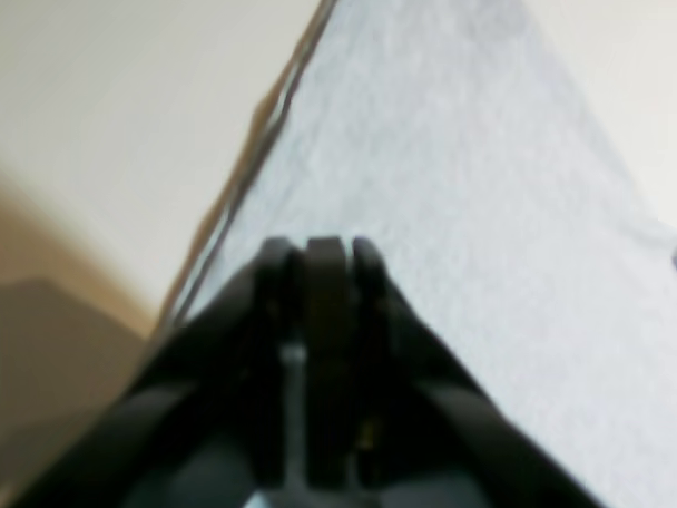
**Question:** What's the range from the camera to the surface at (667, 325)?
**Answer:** 39.6 cm.

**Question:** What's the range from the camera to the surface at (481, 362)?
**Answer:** 26.6 cm.

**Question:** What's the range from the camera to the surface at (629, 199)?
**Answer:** 39.9 cm.

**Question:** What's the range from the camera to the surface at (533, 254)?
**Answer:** 31.3 cm.

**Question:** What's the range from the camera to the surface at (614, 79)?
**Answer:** 42.7 cm.

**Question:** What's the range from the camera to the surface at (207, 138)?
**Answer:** 20.4 cm.

